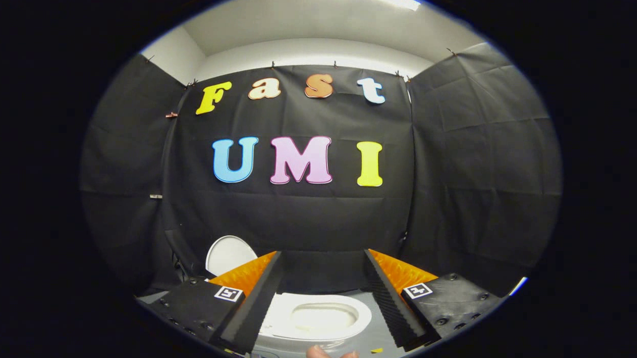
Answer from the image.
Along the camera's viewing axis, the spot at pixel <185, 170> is 90.0 cm out.
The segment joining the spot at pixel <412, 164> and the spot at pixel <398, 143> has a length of 19.2 cm.
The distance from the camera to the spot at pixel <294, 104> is 99.5 cm.
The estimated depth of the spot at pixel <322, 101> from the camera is 101.1 cm.
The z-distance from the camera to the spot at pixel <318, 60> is 103.7 cm.
